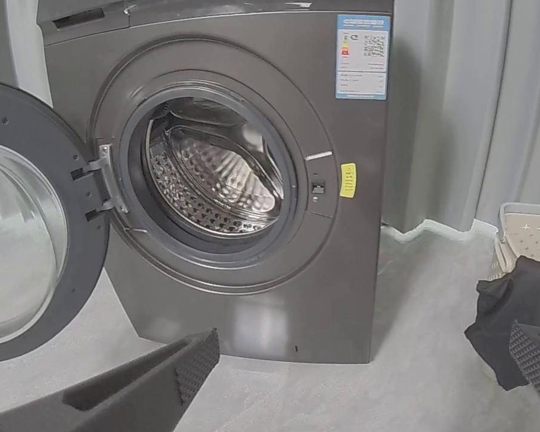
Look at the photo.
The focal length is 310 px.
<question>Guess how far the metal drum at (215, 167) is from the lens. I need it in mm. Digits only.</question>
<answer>829</answer>
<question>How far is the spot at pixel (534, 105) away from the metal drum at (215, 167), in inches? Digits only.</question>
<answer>40</answer>
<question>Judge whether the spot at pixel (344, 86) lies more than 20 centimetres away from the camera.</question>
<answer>Yes</answer>
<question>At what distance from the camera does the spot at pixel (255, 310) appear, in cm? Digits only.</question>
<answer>64</answer>
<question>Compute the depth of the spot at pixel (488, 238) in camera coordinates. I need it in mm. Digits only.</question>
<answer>1002</answer>
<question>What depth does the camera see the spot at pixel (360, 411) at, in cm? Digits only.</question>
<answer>59</answer>
